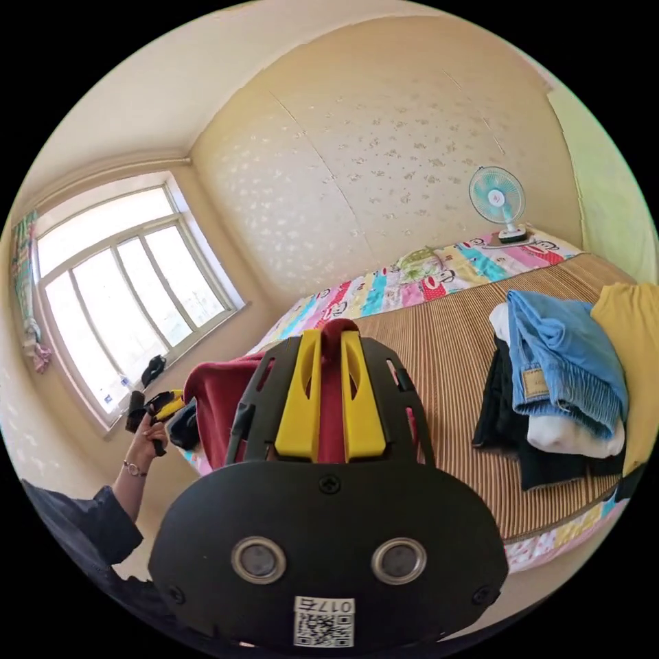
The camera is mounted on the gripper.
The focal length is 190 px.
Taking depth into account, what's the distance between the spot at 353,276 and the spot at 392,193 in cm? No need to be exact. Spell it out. seventy-eight centimetres
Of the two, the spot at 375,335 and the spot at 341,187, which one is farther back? the spot at 341,187
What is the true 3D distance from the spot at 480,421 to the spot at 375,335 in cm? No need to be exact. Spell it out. fifty-four centimetres
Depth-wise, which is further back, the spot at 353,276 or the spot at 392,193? the spot at 353,276
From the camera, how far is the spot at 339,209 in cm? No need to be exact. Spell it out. one hundred thirty-nine centimetres
